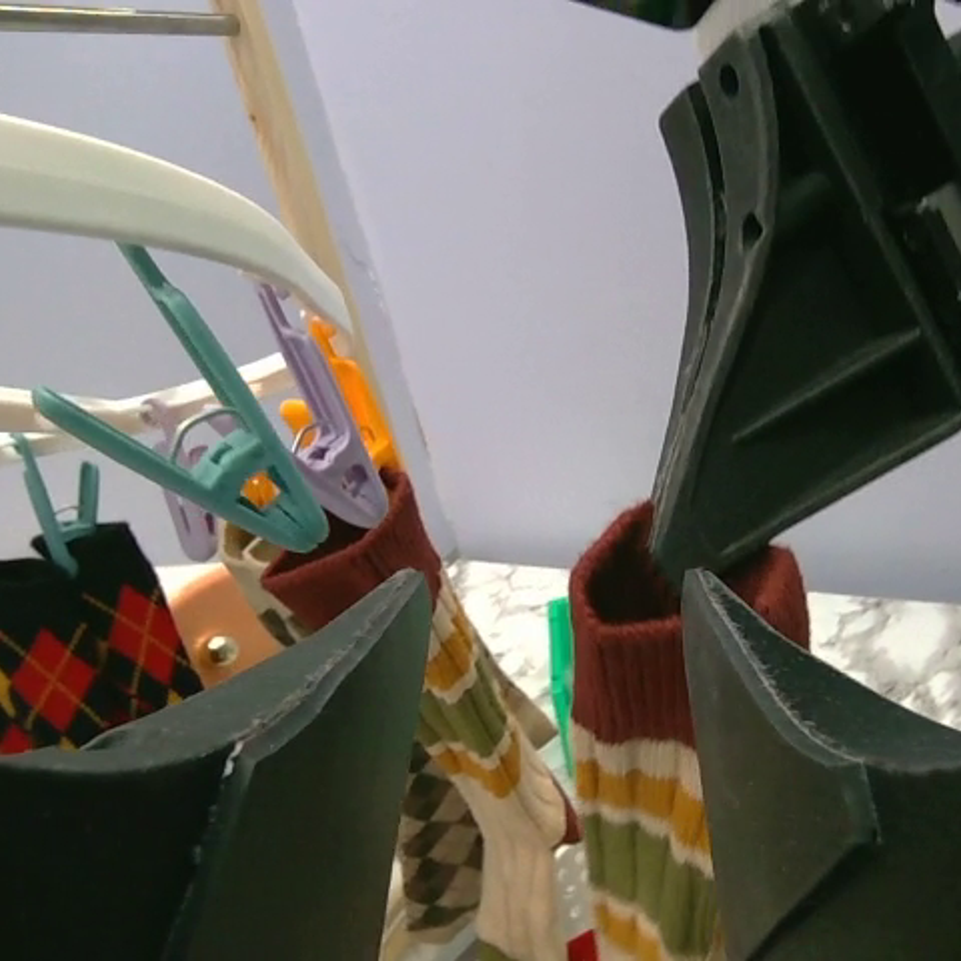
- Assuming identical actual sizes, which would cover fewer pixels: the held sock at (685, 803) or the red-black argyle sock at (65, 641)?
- The red-black argyle sock
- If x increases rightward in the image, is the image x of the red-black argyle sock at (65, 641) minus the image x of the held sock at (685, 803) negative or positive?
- Negative
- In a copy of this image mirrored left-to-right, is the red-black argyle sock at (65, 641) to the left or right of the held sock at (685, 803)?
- Right
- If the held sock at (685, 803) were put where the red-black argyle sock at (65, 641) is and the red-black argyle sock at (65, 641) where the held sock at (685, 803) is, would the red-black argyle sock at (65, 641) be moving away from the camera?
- No
